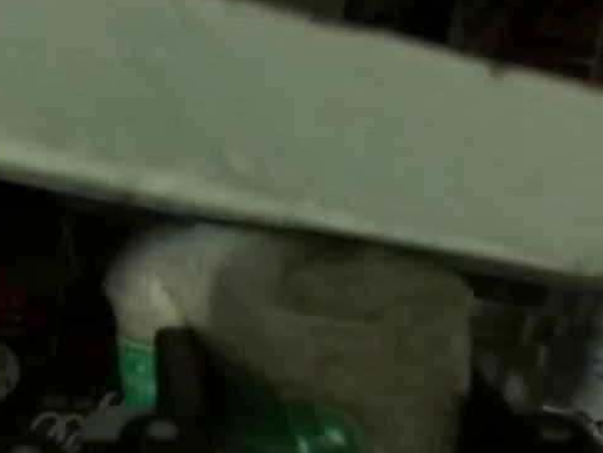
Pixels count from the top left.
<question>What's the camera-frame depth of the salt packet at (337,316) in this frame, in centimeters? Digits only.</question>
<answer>13.6</answer>
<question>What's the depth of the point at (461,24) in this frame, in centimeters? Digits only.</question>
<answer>34.0</answer>
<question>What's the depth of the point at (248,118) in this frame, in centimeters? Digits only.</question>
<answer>9.8</answer>
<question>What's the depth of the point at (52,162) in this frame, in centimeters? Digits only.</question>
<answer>9.0</answer>
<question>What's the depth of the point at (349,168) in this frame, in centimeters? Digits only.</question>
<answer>10.3</answer>
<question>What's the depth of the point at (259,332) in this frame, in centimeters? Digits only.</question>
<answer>14.1</answer>
